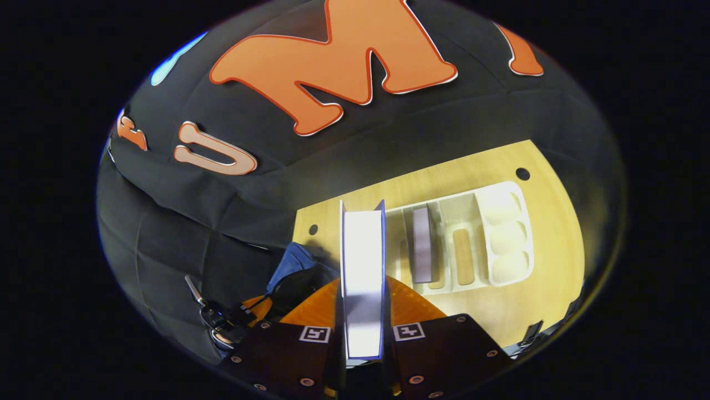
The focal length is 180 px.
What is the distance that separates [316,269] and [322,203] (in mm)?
368

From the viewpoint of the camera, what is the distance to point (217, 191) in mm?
572

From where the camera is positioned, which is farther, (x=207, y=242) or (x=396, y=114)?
(x=207, y=242)

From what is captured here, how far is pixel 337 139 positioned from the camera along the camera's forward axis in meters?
0.39

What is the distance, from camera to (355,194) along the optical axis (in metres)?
0.73

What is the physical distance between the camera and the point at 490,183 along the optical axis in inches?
17.77

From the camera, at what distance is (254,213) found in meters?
0.75

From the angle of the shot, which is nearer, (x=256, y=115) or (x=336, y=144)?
(x=256, y=115)

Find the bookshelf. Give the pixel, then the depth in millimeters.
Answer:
(499, 233), 267 millimeters

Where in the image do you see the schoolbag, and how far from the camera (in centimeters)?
[294,261], 58.9 centimeters

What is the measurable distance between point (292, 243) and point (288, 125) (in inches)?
18.56

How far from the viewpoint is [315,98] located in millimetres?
259

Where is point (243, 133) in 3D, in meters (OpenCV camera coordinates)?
(-0.258, -0.185, 0.314)

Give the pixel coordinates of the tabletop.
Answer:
[554,266]

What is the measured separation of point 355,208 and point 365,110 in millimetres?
452

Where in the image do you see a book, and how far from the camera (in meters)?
[363,266], 0.136 meters

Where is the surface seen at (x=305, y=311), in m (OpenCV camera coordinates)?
(-0.031, 0.073, 0.086)

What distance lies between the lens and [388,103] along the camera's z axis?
28.8cm

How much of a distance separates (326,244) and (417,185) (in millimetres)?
432

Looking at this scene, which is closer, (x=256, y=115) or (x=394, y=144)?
(x=256, y=115)

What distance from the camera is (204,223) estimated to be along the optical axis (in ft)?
2.00
